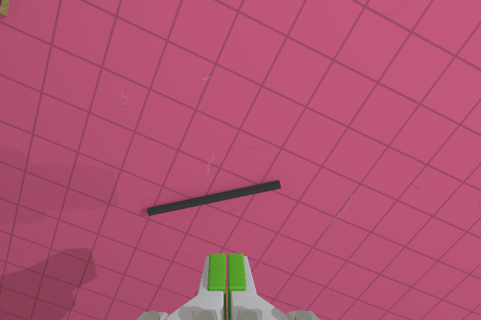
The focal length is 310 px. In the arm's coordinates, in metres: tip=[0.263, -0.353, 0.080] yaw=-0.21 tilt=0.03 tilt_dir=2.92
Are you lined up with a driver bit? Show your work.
Driver bit: at (214, 197)
Spot straight below the gripper: (228, 191)
Gap right in the image ≈ -0.009 m
Gap up in the image ≈ -0.003 m
Image right, in the arm's axes = (cos(yaw), sin(yaw)) = (cos(-0.21), sin(-0.21)) = (0.978, -0.208)
Image up, in the arm's axes = (-sin(yaw), cos(yaw)) = (0.208, 0.978)
Move = gap right × image right + gap up × image up = -0.009 × (0.978, -0.208) + (-0.003) × (0.208, 0.978) = (-0.009, -0.001) m
New position = tip + move = (0.263, -0.353) + (-0.009, -0.001) = (0.254, -0.354) m
Length of the move = √((-0.009)² + (-0.001)²) = 0.009 m
Lined up (within 0.02 m)? 0.009 < 0.02, so yes
